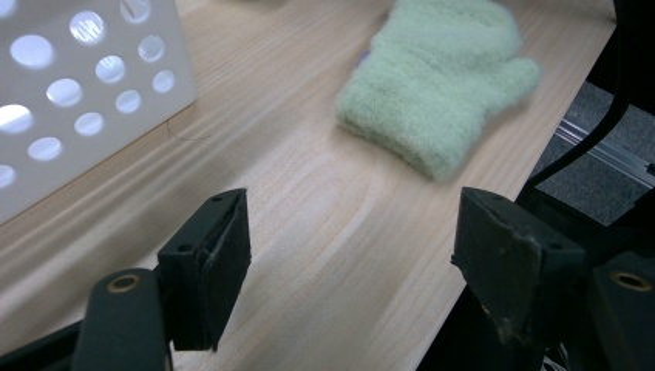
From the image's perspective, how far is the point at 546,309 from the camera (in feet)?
0.212

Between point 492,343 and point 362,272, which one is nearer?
point 362,272

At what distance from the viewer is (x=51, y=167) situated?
0.114m

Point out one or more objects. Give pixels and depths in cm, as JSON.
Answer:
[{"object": "basket", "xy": [85, 85], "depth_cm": 10.4}]

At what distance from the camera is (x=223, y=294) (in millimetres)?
74

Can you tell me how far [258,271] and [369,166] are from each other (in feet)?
0.211

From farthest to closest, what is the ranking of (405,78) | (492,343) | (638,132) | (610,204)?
(638,132)
(610,204)
(492,343)
(405,78)

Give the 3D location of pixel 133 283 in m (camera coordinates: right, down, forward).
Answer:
(-0.037, 0.018, 0.063)

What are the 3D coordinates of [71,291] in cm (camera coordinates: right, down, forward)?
(-8.3, 3.4, 10.8)

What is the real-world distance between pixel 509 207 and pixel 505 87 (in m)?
0.109

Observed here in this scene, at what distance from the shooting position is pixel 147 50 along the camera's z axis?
11.3cm

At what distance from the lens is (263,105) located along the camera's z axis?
0.514 feet

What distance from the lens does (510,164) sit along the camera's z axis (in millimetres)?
158

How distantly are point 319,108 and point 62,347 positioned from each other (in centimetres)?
12.8

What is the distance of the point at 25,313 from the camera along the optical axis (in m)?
0.104

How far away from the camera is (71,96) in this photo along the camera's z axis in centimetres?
10.3

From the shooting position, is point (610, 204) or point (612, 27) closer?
point (612, 27)

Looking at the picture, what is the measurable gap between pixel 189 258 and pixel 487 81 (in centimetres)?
15.8
